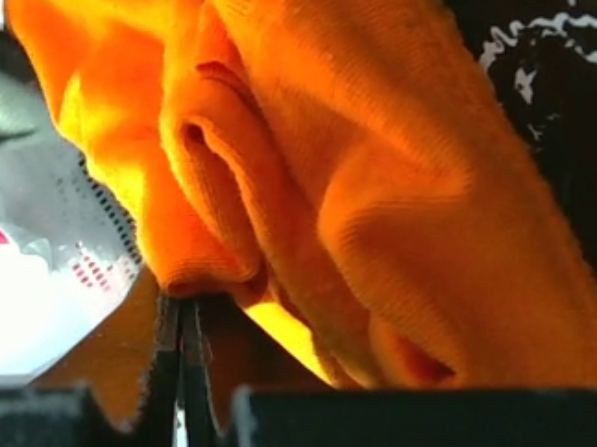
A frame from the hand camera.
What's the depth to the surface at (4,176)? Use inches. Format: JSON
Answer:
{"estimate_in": 22.3}
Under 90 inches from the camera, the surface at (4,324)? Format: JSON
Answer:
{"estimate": true}
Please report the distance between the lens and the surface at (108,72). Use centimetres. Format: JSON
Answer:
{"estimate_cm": 15.3}
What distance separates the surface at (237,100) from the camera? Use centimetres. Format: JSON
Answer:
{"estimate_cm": 9.4}
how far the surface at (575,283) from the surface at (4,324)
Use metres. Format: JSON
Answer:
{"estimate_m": 1.016}
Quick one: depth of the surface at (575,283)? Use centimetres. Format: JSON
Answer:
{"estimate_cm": 8.5}
